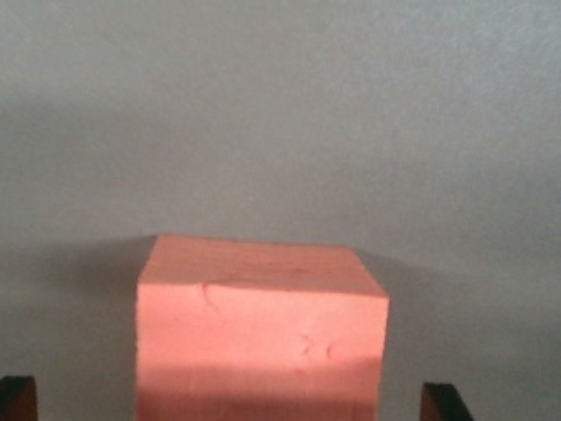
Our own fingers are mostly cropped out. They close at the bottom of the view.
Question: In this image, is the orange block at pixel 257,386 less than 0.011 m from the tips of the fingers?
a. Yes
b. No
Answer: b. No

